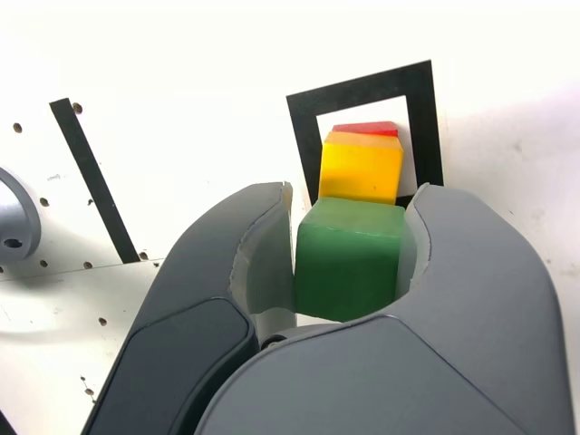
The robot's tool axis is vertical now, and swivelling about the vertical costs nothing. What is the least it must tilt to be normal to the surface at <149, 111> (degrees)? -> 0
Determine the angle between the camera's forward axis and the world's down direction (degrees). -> 24
